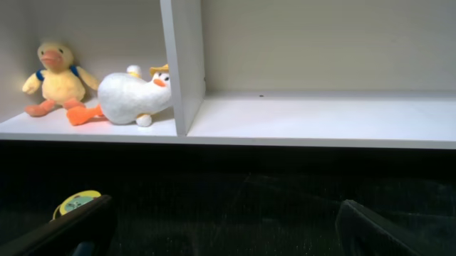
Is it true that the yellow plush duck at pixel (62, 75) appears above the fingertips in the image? yes
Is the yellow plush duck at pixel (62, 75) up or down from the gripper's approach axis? down
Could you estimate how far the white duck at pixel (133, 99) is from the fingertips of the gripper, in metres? 0.28 m
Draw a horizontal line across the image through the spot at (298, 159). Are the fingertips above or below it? below
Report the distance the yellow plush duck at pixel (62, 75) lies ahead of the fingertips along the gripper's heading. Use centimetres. 32 cm
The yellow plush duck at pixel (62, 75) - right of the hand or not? no
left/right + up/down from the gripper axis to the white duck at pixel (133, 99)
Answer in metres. 0.14 m to the left; 0.05 m down
